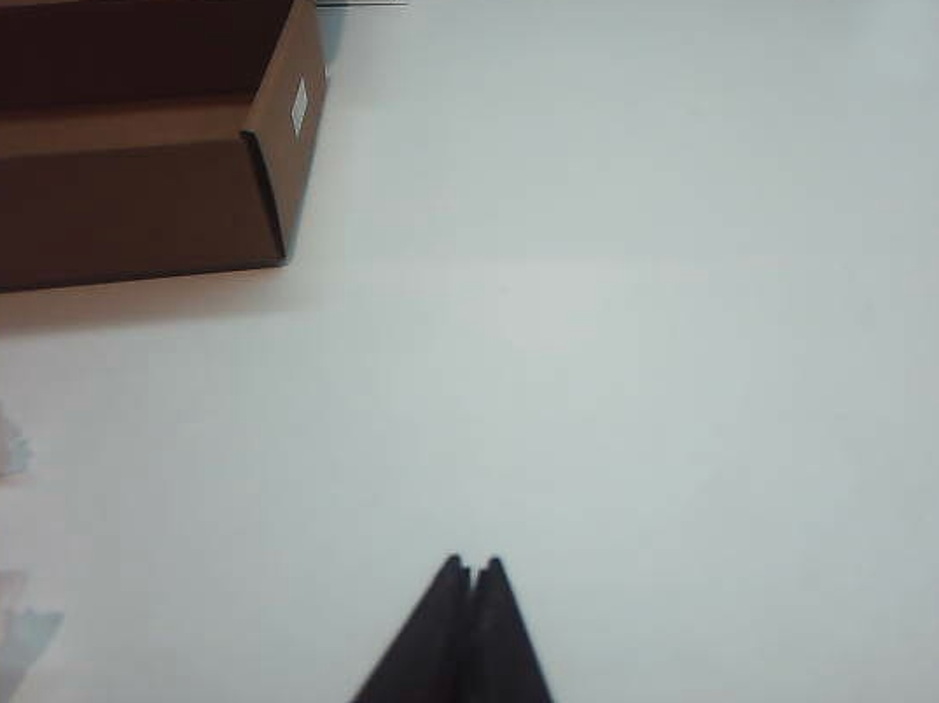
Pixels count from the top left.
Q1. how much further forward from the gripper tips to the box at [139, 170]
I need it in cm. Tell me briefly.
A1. 21.5 cm.

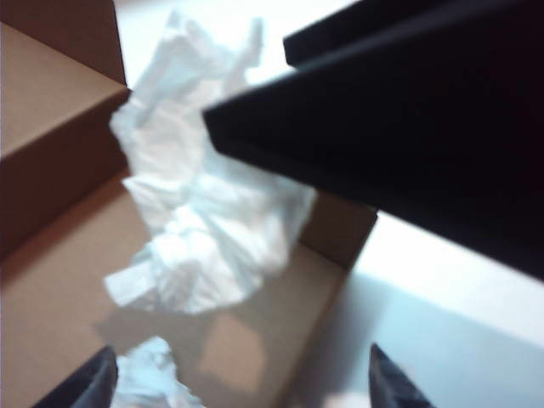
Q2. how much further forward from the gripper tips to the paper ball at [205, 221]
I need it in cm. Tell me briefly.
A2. 4.0 cm.

